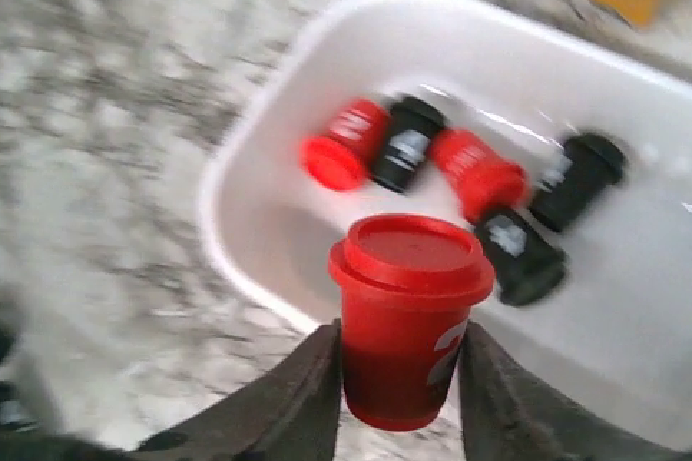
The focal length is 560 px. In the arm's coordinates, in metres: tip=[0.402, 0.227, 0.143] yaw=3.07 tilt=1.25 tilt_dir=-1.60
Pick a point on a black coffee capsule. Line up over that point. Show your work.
Black coffee capsule: pixel (530, 268)
Spot straight below the gripper: (386, 338)
Error right in the image ≈ 0.048 m
Error up in the image ≈ 0.051 m
Image right, in the arm's axes = (cos(yaw), sin(yaw)) = (cos(3.07), sin(3.07)) = (-0.997, 0.072)
Image up, in the arm's axes = (-sin(yaw), cos(yaw)) = (-0.072, -0.997)
Move = error right * image right + error up * image up = 0.048 * (-0.997, 0.072) + 0.051 * (-0.072, -0.997) = (-0.052, -0.047) m
Goal = tip + move = (0.402, 0.227) + (-0.052, -0.047) = (0.350, 0.180) m
Distance to move = sqrt((-0.052)^2 + (-0.047)^2) = 0.070 m
Already lined up (within 0.02 m)? 0.070 >= 0.02, so no
